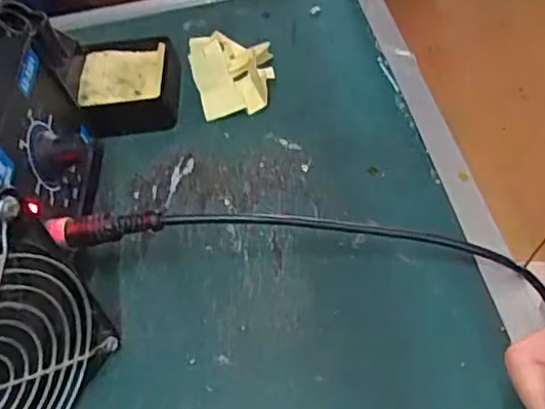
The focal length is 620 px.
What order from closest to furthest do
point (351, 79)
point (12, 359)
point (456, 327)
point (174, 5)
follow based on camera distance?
point (12, 359), point (456, 327), point (351, 79), point (174, 5)

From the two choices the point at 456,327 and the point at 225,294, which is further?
the point at 225,294

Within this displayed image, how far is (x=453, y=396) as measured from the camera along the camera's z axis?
0.909ft

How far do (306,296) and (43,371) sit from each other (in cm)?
12.7

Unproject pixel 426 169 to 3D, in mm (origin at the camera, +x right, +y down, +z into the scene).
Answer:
(91, -21, 362)

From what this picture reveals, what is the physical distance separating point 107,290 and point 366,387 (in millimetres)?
149

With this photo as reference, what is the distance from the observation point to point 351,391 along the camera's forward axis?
28.7 centimetres

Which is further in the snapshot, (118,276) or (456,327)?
(118,276)

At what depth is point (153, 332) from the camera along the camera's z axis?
32.3 cm

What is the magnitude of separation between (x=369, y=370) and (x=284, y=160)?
5.86 inches

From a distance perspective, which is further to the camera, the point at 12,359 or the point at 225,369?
the point at 225,369

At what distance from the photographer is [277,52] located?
447 mm

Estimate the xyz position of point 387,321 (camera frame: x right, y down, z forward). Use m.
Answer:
(0.058, 0.059, 0.308)

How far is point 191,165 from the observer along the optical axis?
0.398m

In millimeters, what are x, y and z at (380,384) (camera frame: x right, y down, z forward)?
(50, 84, 286)

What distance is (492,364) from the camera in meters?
0.282

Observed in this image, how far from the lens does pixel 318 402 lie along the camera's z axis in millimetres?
287

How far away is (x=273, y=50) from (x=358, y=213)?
15.8 centimetres

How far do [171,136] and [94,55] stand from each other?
89 mm

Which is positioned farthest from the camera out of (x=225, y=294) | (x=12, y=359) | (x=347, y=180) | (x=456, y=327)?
(x=347, y=180)

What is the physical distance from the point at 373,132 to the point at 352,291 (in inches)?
4.60

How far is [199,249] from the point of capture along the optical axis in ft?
1.159

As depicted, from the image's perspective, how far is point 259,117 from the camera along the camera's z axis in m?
0.414
